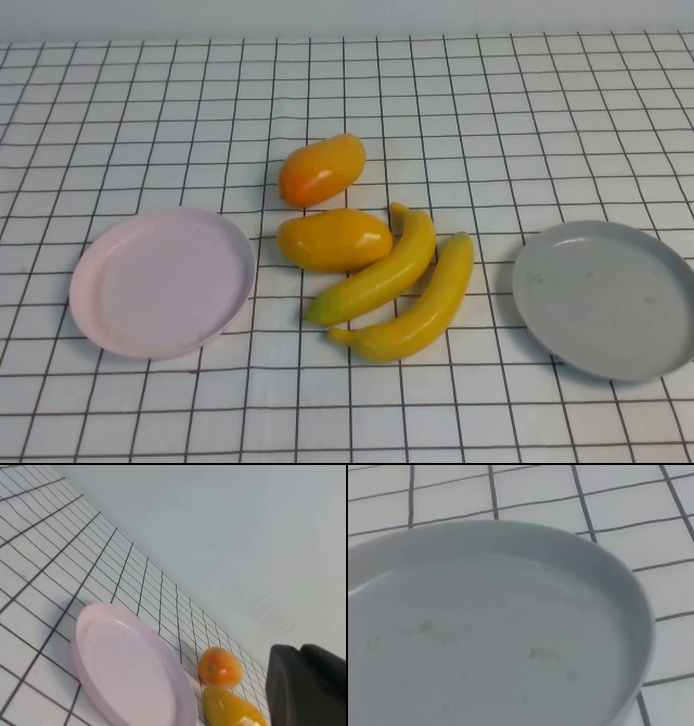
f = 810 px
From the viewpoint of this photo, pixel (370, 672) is 36.1 centimetres away.
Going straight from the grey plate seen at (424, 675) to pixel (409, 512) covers 15.2 centimetres.
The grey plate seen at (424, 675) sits 35.4 centimetres from the camera.
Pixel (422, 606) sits 39.7 centimetres from the camera.
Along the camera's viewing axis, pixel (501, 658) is 35.5 centimetres out.
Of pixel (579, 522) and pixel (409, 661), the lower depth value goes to pixel (409, 661).
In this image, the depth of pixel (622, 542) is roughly 42.1 centimetres.
